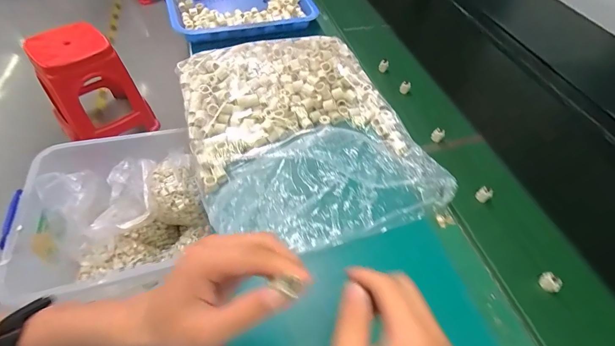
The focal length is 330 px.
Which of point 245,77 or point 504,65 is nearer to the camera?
point 245,77

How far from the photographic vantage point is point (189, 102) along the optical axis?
0.545 meters

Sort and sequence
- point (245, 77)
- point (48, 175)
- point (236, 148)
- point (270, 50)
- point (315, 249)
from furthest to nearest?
1. point (48, 175)
2. point (270, 50)
3. point (245, 77)
4. point (236, 148)
5. point (315, 249)

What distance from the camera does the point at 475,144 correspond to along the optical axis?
578mm

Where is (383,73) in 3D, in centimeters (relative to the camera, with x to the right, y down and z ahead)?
(16.8, -22.0, 72.2)

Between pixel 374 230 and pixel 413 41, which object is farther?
pixel 413 41

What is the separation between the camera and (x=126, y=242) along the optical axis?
1.026 meters

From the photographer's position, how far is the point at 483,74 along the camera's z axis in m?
1.014

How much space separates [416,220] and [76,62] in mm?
1380

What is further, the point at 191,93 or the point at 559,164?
the point at 559,164

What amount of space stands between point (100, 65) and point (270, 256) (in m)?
1.409

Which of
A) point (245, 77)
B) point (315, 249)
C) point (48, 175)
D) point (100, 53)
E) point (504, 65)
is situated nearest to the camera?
point (315, 249)

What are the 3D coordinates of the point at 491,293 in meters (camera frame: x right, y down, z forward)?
(0.235, 0.154, 0.417)

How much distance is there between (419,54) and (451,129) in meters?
0.451

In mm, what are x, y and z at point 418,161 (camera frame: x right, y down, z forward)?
(178, -19, 521)

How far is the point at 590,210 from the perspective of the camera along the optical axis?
39.22 inches

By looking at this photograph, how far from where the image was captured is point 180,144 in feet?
3.450

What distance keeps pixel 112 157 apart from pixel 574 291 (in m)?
1.146

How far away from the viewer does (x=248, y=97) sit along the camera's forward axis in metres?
0.550

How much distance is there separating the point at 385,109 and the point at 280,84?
0.649 feet

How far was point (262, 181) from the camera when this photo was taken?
51.6cm

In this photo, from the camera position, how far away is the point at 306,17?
770 millimetres

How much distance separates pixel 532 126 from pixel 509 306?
31.58 inches
